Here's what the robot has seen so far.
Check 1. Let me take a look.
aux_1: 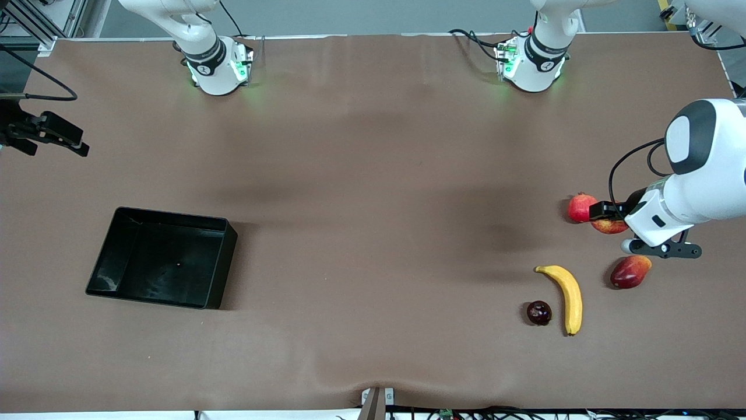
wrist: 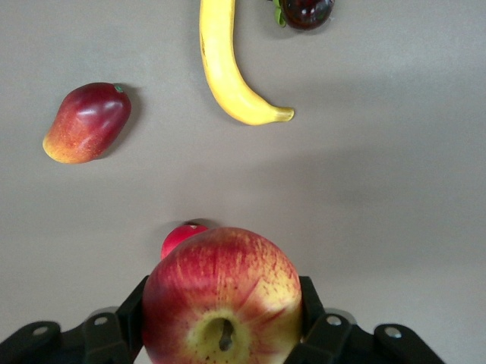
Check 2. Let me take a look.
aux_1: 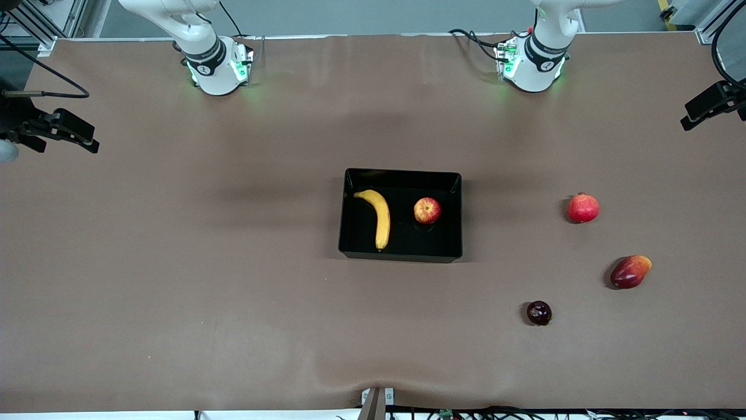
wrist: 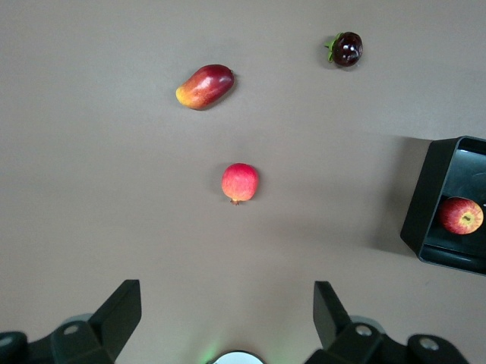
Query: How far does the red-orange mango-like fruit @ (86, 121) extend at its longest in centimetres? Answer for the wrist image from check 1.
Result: It measures roughly 10.8 centimetres.
